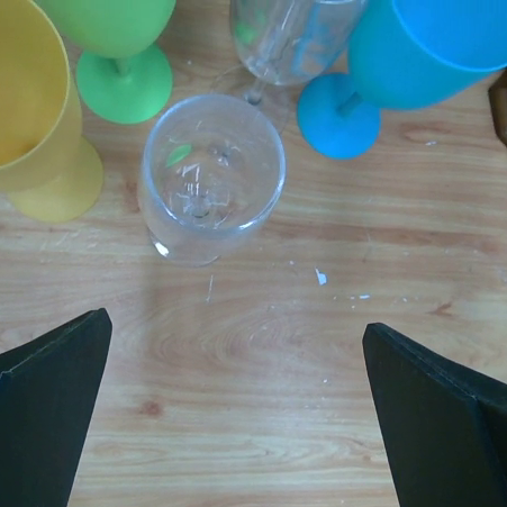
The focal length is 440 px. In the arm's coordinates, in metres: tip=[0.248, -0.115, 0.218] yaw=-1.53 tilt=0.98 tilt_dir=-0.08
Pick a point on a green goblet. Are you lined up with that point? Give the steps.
Green goblet: pixel (124, 75)
Where the gripper would land if it went straight down: (193, 320)
Gap right in the picture ≈ -0.061 m
Gap up in the picture ≈ 0.190 m
Picture right, in the arm's axes = (cos(yaw), sin(yaw)) = (cos(-1.53), sin(-1.53)) = (0.041, -0.999)
Picture up, in the arm's axes = (-sin(yaw), cos(yaw)) = (0.999, 0.041)
Move = gap right × picture right + gap up × picture up = -0.061 × (0.041, -0.999) + 0.190 × (0.999, 0.041) = (0.187, 0.069) m
Goal = tip + move = (0.248, -0.115) + (0.187, 0.069) = (0.435, -0.046) m
Distance to move = √(0.187² + 0.069²) = 0.199 m
Lined up (within 0.02 m)? 0.199 ≥ 0.02, so no
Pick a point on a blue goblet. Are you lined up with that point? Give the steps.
Blue goblet: pixel (416, 51)
Where the gripper would land if it went straight down: (193, 320)
Gap right in the picture ≈ 0.095 m
Gap up in the picture ≈ 0.135 m
Picture right, in the arm's axes = (cos(yaw), sin(yaw)) = (cos(-1.53), sin(-1.53)) = (0.041, -0.999)
Picture up, in the arm's axes = (-sin(yaw), cos(yaw)) = (0.999, 0.041)
Move = gap right × picture right + gap up × picture up = 0.095 × (0.041, -0.999) + 0.135 × (0.999, 0.041) = (0.139, -0.089) m
Goal = tip + move = (0.248, -0.115) + (0.139, -0.089) = (0.387, -0.204) m
Distance to move = √(0.139² + (-0.089)²) = 0.165 m
Lined up (within 0.02 m)? 0.165 ≥ 0.02, so no
